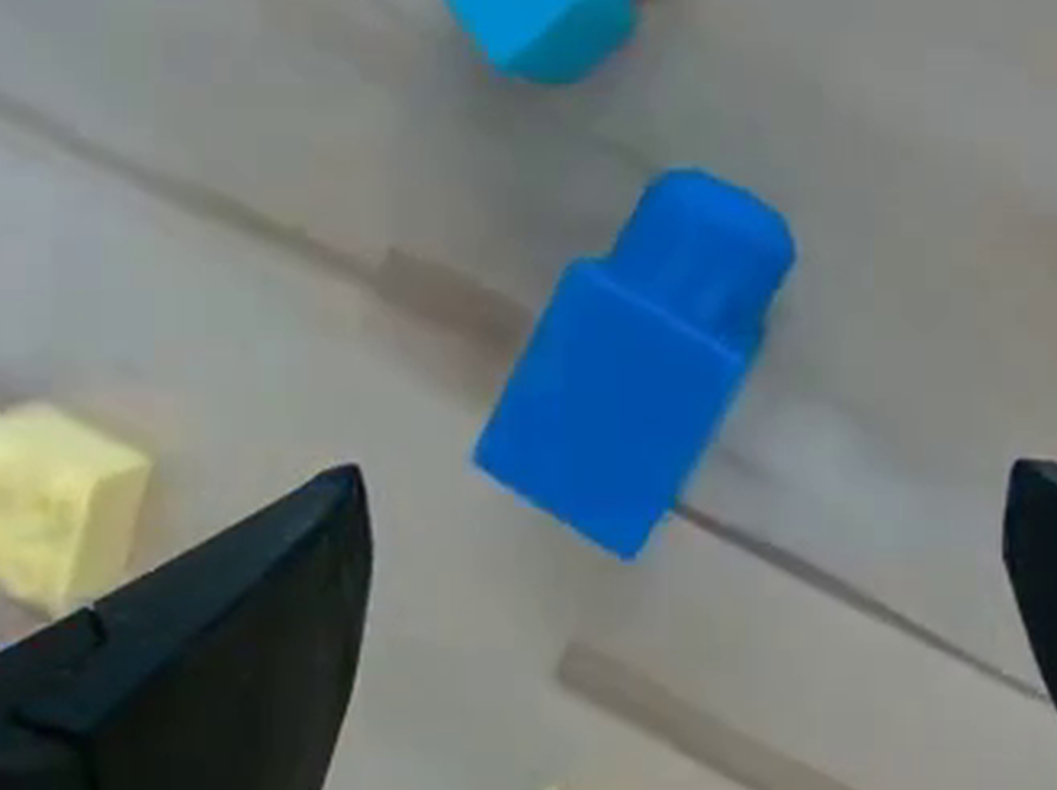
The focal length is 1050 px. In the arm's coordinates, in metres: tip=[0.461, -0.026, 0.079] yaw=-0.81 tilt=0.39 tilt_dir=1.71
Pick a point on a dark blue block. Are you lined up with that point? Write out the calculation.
Dark blue block: at (631, 361)
Spot straight below the gripper: (816, 392)
Offset right in the image ≈ -0.024 m
Offset up in the image ≈ 0.009 m
Image right, in the arm's axes = (cos(yaw), sin(yaw)) = (cos(-0.81), sin(-0.81)) = (0.689, -0.724)
Image up, in the arm's axes = (-sin(yaw), cos(yaw)) = (0.724, 0.689)
Move = offset right × image right + offset up × image up = -0.024 × (0.689, -0.724) + 0.009 × (0.724, 0.689) = (-0.010, 0.024) m
Goal = tip + move = (0.461, -0.026) + (-0.010, 0.024) = (0.451, -0.002) m
Length of the move = √((-0.010)² + 0.024²) = 0.026 m
Lined up (within 0.02 m)? 0.026 ≥ 0.02, so no
